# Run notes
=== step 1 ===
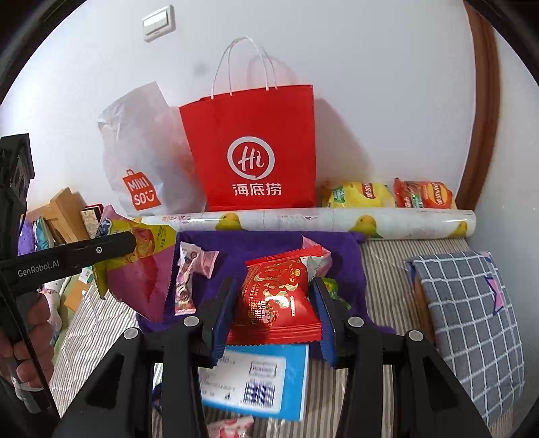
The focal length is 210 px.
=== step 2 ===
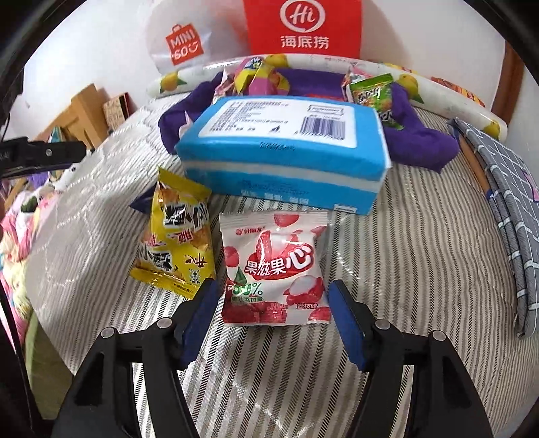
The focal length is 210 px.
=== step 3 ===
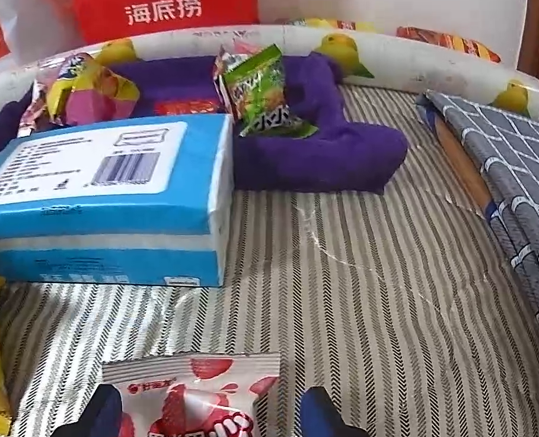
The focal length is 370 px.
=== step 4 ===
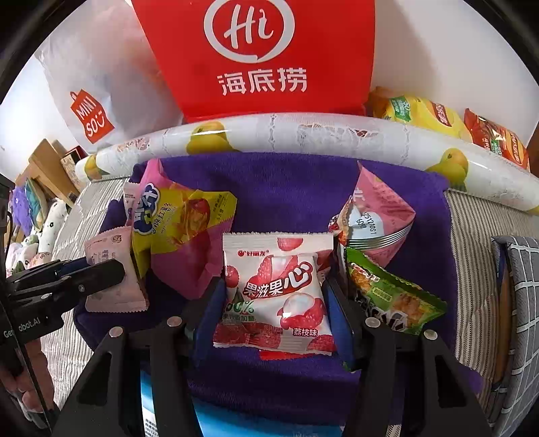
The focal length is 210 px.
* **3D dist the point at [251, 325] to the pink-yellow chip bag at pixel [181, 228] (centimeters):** 8.4
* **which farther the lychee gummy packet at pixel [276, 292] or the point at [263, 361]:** point at [263, 361]
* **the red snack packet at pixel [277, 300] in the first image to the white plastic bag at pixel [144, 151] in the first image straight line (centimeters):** 37.1
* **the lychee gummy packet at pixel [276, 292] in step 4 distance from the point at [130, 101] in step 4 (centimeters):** 28.0
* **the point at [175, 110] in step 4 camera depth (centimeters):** 23.2
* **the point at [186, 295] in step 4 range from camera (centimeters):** 15.1
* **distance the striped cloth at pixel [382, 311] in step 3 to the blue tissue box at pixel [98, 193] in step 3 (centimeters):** 15.0
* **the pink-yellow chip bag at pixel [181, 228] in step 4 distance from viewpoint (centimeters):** 13.9
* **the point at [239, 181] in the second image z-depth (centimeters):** 15.8
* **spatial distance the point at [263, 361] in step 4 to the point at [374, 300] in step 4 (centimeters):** 9.1
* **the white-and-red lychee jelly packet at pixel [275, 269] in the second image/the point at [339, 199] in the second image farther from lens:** point at [339, 199] in the second image
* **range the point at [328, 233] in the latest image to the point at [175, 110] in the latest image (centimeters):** 26.3
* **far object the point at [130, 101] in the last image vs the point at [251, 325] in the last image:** point at [130, 101] in the last image
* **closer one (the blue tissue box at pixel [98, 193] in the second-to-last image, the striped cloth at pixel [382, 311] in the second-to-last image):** blue tissue box
